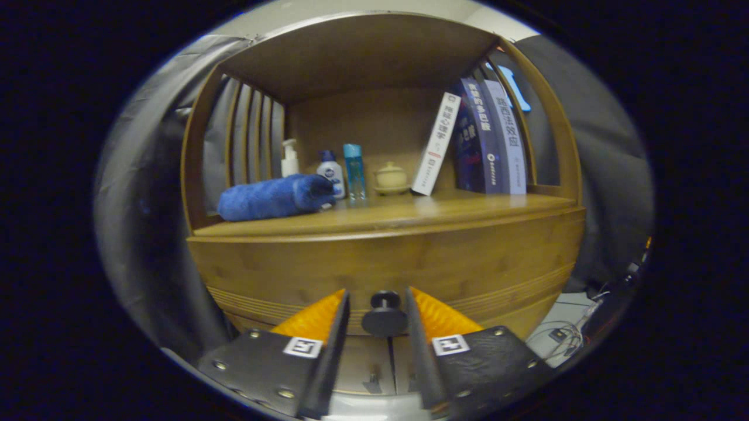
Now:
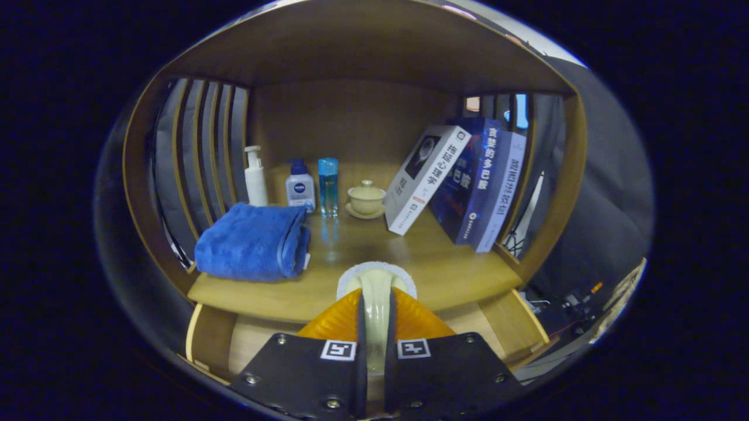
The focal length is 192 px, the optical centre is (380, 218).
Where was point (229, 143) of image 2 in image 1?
[270, 146]
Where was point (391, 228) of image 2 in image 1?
[414, 188]
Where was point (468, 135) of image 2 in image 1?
[458, 98]
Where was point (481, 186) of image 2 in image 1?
[484, 127]
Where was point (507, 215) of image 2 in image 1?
[523, 149]
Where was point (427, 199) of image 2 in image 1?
[442, 153]
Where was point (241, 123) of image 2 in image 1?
[280, 132]
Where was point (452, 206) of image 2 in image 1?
[471, 162]
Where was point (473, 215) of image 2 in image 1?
[490, 156]
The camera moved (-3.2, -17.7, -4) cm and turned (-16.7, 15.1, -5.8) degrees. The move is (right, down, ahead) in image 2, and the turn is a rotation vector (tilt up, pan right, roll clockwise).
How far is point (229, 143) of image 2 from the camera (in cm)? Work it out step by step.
In image 1: (270, 146)
Lens distortion: too large to triangulate
Depth ~ 26.5 cm
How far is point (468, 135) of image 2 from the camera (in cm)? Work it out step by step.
In image 1: (458, 98)
Lens distortion: too large to triangulate
Depth ~ 27.2 cm
